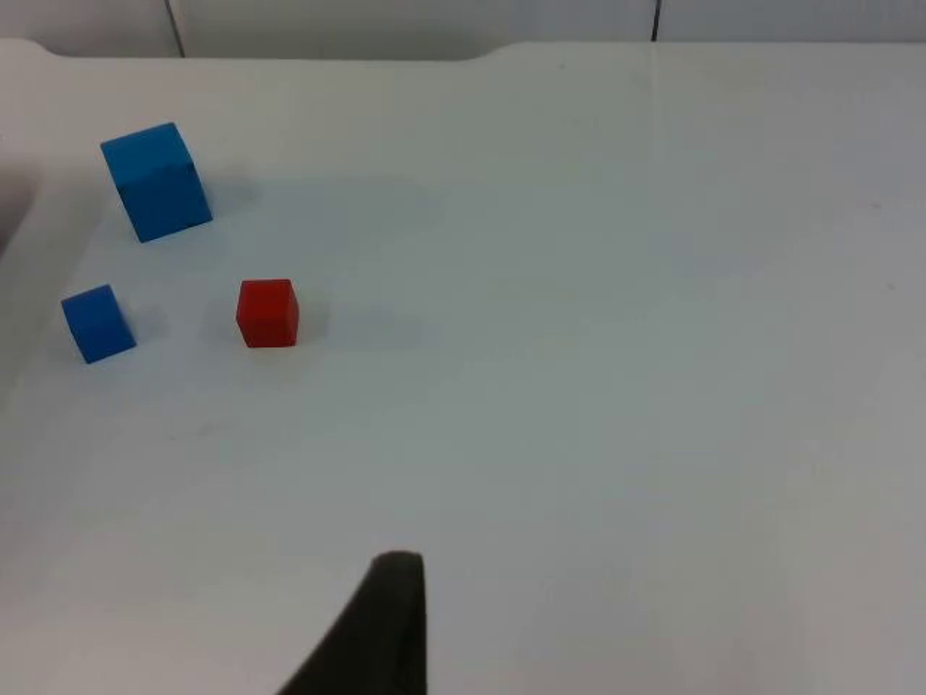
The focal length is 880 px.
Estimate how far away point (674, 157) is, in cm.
62.6
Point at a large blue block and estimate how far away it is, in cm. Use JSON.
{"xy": [155, 180], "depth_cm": 56.1}
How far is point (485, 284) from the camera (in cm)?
55.2
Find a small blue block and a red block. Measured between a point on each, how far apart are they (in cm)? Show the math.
Small blue block: pixel (97, 322), depth ≈ 50.6 cm
Red block: pixel (266, 313), depth ≈ 50.7 cm
Offset in the image plane ≈ 9.6 cm
Depth offset = 50.7 − 50.6 = 0.1 cm
Straight-line distance = √(offset in the image plane² + depth offset²) = √(9.6² + 0.1²) = 9.6 cm
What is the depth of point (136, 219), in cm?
57.5
